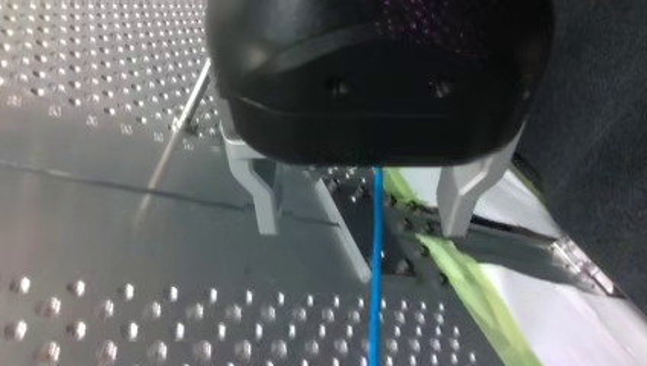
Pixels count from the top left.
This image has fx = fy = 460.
What depth does the camera see the surface at (252, 229) at in inches? A rough figure will do.
11

does the upright post at (193, 102) exceed 6 inches in distance from the camera
Return a boolean.
true

How far is the surface at (568, 287) from me, looking through this camera in inches? A rough figure will do.
20

Can you measure the upright post at (193, 102) to the surface at (217, 227) in inches? A rough figure will do.
4

is the surface at (576, 41) closer than 40 inches to the camera
Return a boolean.
true

For this image, determine the depth of the surface at (374, 195). (Unit: inches) A rough figure will do.
16

From this vantage point, how far off is the surface at (217, 227) in inches? A rough figure will do.
11

